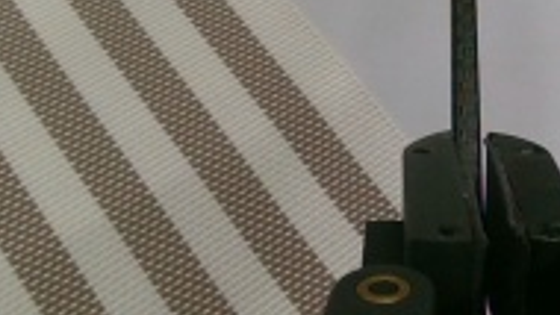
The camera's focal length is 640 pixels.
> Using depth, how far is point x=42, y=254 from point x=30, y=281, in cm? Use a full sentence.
The segment joining point x=42, y=254 and point x=30, y=281 has a length of 0.6 centimetres.
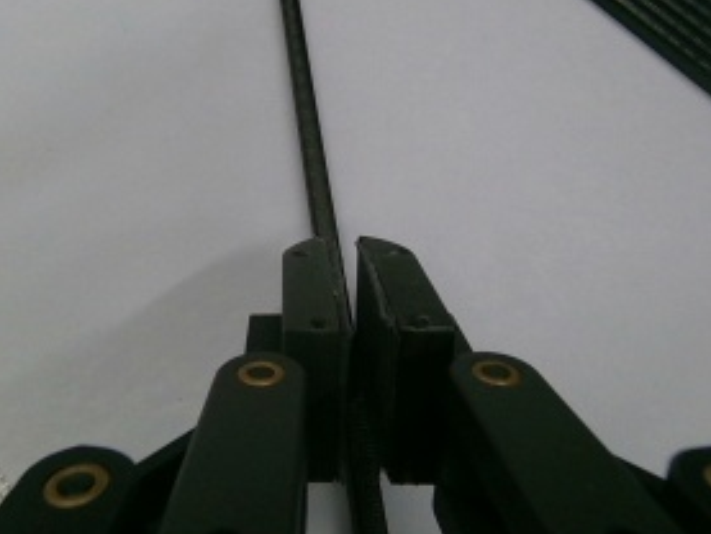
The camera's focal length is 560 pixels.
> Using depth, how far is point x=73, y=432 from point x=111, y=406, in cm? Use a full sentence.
The segment joining point x=73, y=432 and point x=111, y=406 has a length of 0.8 centimetres.
